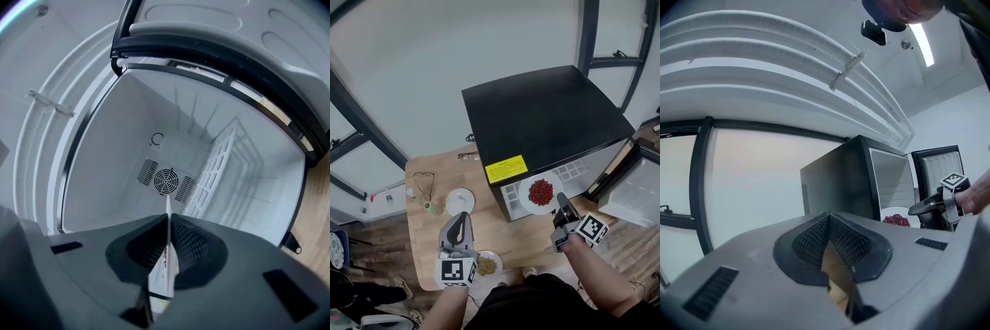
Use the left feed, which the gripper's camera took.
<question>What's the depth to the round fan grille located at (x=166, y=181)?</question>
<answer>~32.1 centimeters</answer>
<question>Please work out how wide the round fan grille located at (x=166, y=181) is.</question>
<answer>~8.0 centimeters</answer>
